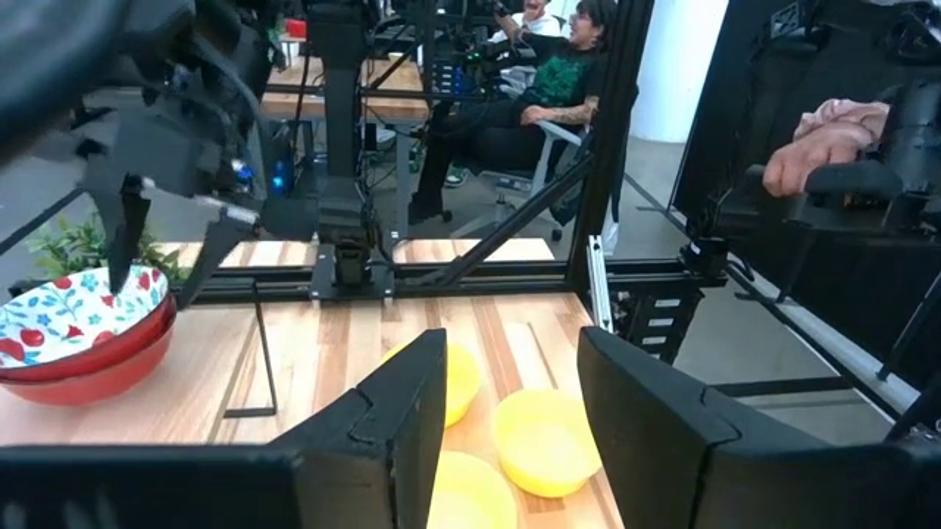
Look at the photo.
When the bottom bowl near (x=103, y=384) is dragged toward the photo's centre, which side of it leads, right or left?
[1] right
[2] left
[1] right
Sliding the camera sideways to get the bottom bowl near (x=103, y=384) out of the shot quickest, which way should it move, right or left?
[1] left
[2] right
[2] right
